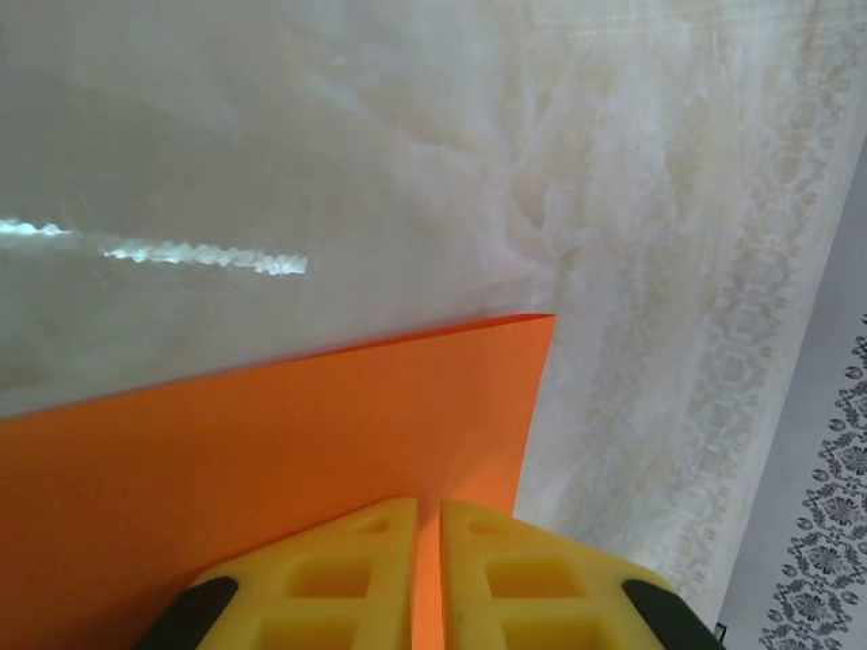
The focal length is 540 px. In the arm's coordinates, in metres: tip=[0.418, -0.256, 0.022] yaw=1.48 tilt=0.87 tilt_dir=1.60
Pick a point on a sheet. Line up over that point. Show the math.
Sheet: at (258, 461)
Going straight down, the gripper lands at: (416, 516)
Gap right in the picture ~ -0.028 m
Gap up in the picture ~ 0.026 m
Picture right, in the arm's axes = (cos(yaw), sin(yaw)) = (cos(1.48), sin(1.48)) = (0.091, 0.996)
Picture up, in the arm's axes = (-sin(yaw), cos(yaw)) = (-0.996, 0.091)
Move = gap right * picture right + gap up * picture up = -0.028 * (0.091, 0.996) + 0.026 * (-0.996, 0.091) = (-0.028, -0.026) m
New position = tip + move = (0.418, -0.256) + (-0.028, -0.026) = (0.390, -0.282) m
Length of the move = sqrt((-0.028)**2 + (-0.026)**2) = 0.038 m
Lined up before the move (within 0.02 m)? 0.038 >= 0.02, so no
